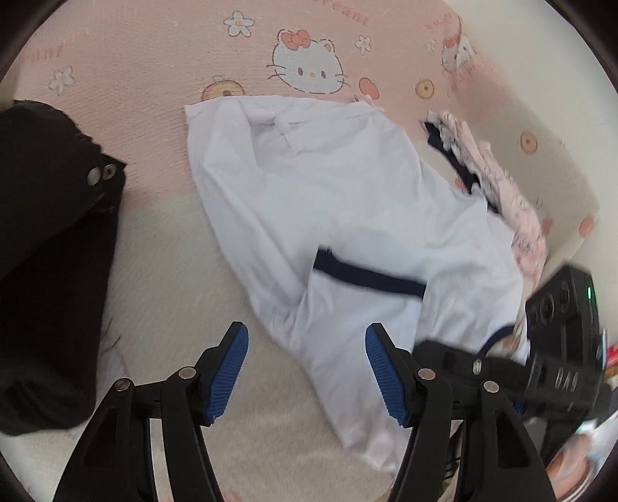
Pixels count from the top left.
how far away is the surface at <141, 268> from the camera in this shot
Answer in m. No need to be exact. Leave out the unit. 0.19
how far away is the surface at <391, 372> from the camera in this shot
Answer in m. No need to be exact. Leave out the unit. 0.08
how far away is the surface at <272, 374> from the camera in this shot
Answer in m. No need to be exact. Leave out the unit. 0.17
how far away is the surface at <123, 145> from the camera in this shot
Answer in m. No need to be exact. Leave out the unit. 0.23
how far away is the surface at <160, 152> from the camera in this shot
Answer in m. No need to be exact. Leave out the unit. 0.24
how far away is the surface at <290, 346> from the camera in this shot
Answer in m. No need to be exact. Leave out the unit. 0.18
